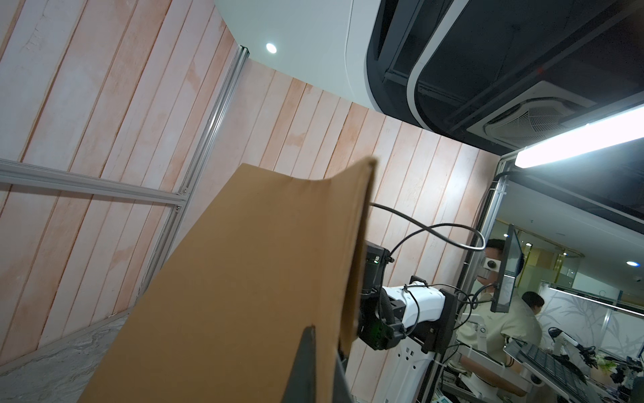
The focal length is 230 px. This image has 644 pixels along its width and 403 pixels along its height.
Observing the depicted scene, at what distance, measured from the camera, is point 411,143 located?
2.747ft

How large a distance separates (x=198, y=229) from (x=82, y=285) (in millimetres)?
670

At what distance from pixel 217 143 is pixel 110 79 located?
362 mm

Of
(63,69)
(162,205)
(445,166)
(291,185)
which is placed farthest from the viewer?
(445,166)

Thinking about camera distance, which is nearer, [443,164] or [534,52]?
[443,164]

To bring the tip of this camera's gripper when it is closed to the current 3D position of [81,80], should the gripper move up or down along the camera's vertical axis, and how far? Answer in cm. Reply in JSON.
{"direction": "up", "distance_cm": 28.3}

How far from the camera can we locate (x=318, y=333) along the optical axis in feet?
0.282

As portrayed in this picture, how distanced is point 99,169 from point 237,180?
552mm

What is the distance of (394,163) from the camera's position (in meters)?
0.836

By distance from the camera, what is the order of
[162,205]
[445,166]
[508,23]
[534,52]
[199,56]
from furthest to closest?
1. [508,23]
2. [534,52]
3. [445,166]
4. [162,205]
5. [199,56]

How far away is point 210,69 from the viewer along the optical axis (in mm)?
751

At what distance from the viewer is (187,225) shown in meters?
0.816

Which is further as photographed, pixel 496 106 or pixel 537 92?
pixel 496 106

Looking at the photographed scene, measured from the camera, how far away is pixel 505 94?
200.0 cm

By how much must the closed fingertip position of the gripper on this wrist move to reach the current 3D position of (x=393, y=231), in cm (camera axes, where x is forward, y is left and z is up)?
(72.4, -28.0, -3.5)

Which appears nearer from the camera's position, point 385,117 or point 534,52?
point 385,117

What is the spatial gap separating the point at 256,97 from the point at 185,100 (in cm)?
24.9

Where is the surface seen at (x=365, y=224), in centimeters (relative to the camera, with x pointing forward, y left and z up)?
(9.5, -2.1, -0.7)

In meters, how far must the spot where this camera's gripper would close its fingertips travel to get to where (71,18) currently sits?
0.645

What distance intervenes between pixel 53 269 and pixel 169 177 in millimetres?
339

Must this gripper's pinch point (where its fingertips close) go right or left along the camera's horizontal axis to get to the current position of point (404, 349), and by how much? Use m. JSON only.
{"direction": "right", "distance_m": 0.190}

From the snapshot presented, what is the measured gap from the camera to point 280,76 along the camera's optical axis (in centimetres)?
86.0

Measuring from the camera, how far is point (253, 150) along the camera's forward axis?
33.13 inches

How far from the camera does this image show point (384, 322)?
28.6 centimetres

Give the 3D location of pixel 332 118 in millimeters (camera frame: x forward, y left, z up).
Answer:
(851, -62, 310)

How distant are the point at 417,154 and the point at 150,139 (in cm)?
86.1

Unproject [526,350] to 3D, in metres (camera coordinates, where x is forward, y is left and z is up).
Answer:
(0.589, -0.553, -0.354)
